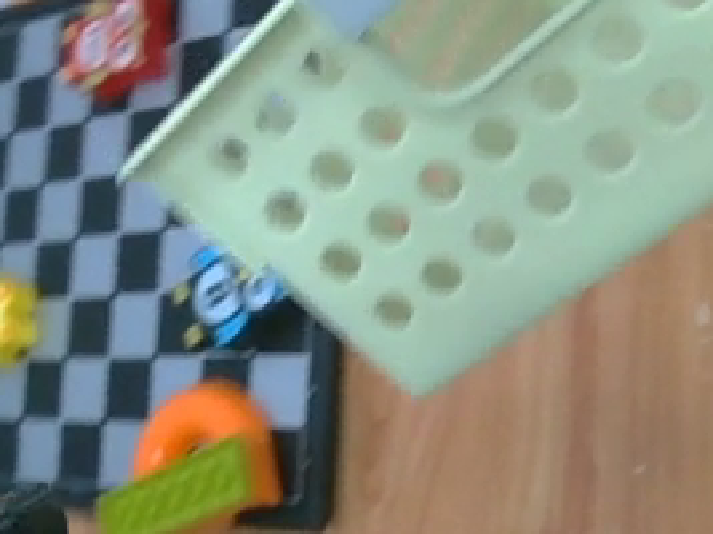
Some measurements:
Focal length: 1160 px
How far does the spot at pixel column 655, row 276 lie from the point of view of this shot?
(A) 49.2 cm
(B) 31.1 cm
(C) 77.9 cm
(A)
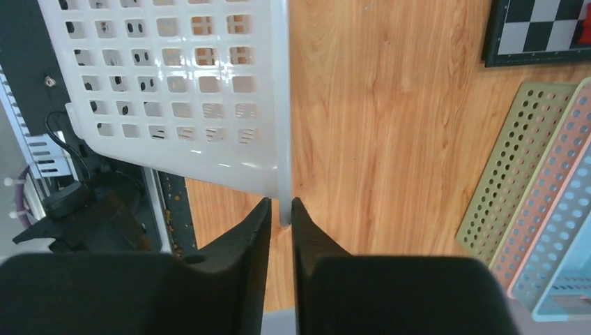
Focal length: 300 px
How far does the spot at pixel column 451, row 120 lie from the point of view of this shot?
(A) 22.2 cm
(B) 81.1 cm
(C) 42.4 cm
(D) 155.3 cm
(C)
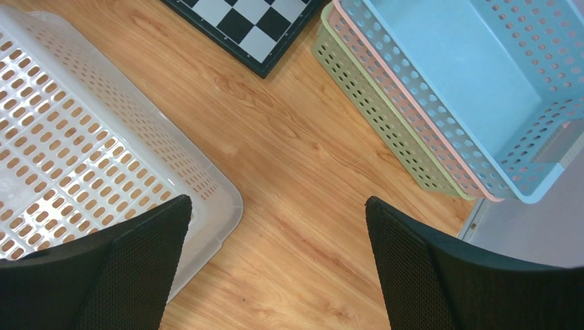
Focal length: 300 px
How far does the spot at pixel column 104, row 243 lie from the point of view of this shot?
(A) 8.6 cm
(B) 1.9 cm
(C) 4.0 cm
(A)
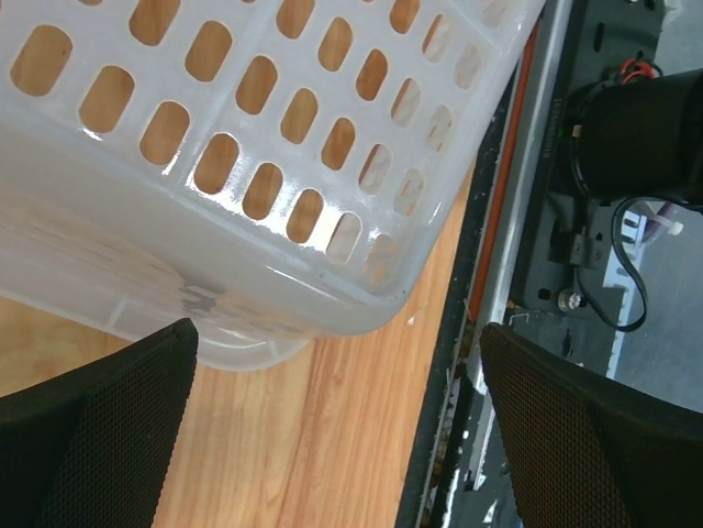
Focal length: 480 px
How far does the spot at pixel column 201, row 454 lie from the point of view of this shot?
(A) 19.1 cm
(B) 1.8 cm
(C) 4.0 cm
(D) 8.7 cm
(A)
